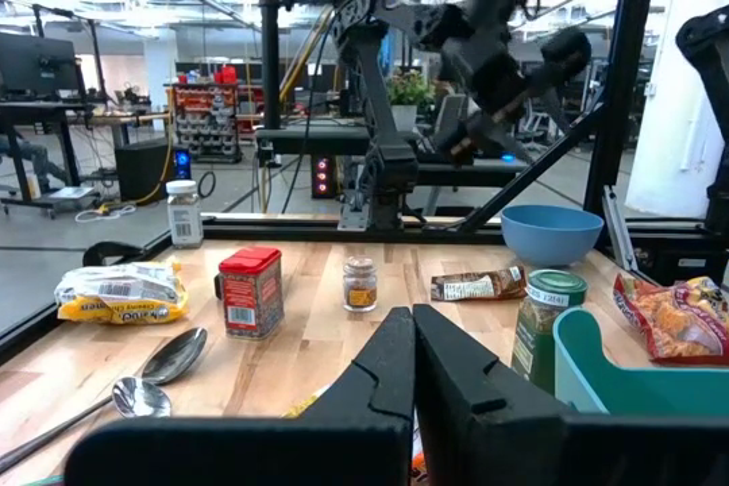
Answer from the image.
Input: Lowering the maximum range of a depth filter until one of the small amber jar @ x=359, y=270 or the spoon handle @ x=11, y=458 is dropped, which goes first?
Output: The small amber jar.
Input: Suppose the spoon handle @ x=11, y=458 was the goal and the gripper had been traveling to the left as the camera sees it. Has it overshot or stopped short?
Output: Stopped short.
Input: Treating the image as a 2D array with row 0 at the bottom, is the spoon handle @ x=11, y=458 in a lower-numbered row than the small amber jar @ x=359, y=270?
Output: Yes.
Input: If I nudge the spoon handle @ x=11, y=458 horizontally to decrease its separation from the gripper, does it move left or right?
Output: Right.
